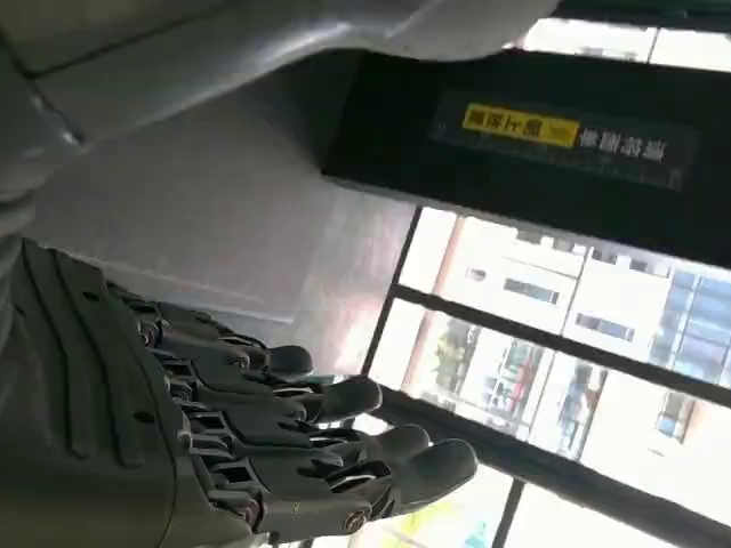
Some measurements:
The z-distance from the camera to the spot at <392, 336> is 2.67 m.
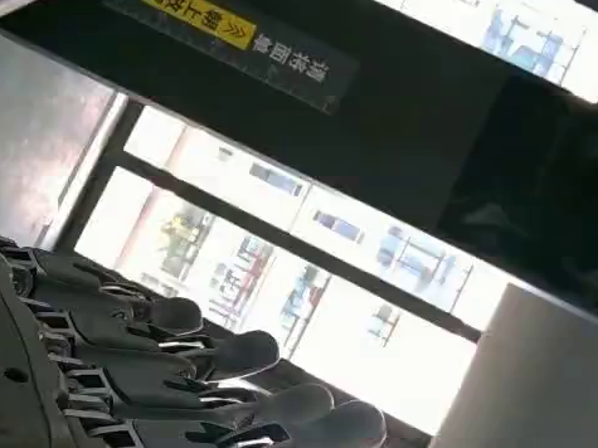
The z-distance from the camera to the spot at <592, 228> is 0.40 m.
